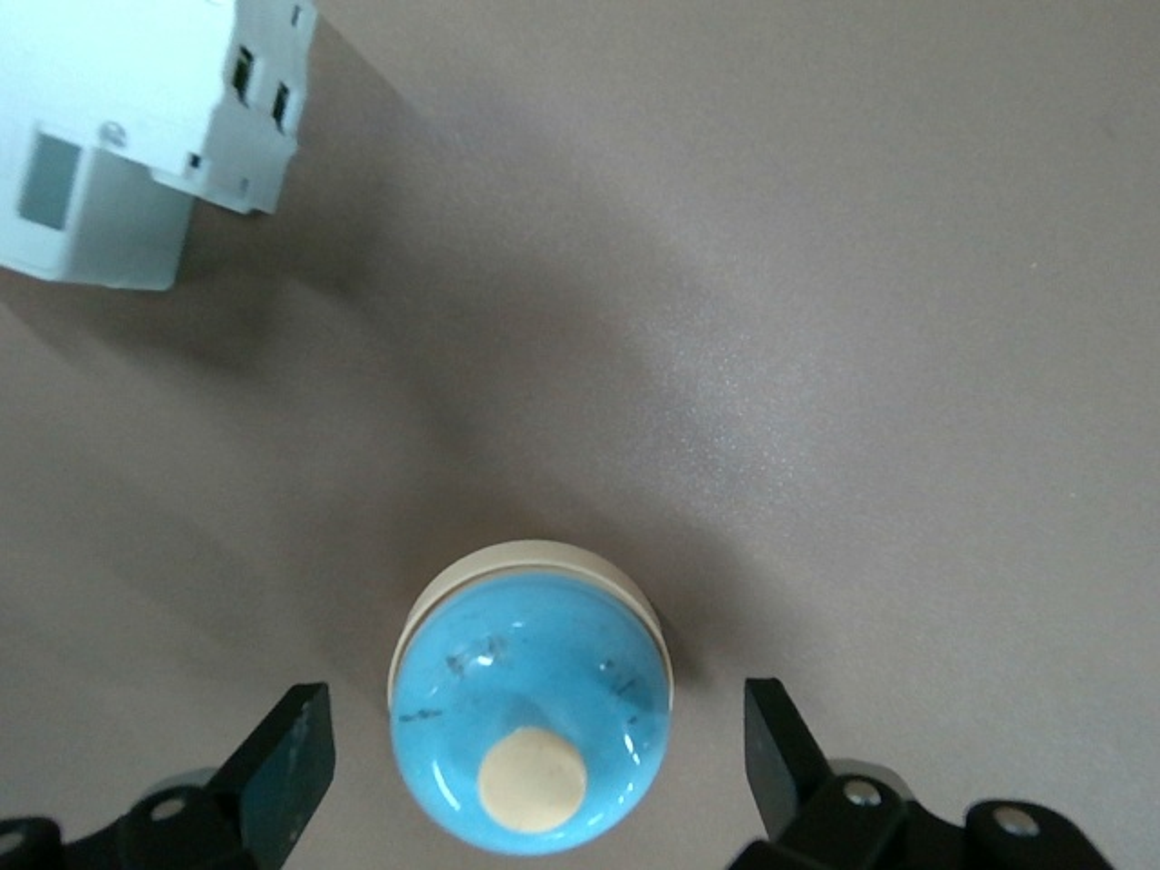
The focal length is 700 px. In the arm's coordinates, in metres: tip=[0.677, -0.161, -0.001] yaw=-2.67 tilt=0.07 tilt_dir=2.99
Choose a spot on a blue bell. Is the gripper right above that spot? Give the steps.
Blue bell: at (533, 722)
Going straight down, the gripper lands at: (537, 693)
Gap right in the image ≈ -0.001 m
Gap up in the image ≈ 0.014 m (as if seen from straight overhead; perspective puts the point's pixel below the landing spot)
Image right, in the arm's axes = (cos(yaw), sin(yaw)) = (cos(-2.67), sin(-2.67)) = (-0.891, -0.454)
Image up, in the arm's axes = (-sin(yaw), cos(yaw)) = (0.454, -0.891)
Move = gap right * image right + gap up * image up = -0.001 * (-0.891, -0.454) + 0.014 * (0.454, -0.891) = (0.007, -0.012) m
Target = tip + move = (0.677, -0.161) + (0.007, -0.012) = (0.684, -0.173) m
Length of the move = sqrt(0.007^2 + (-0.012)^2) = 0.014 m
Lined up (within 0.02 m)? 0.014 < 0.02, so yes
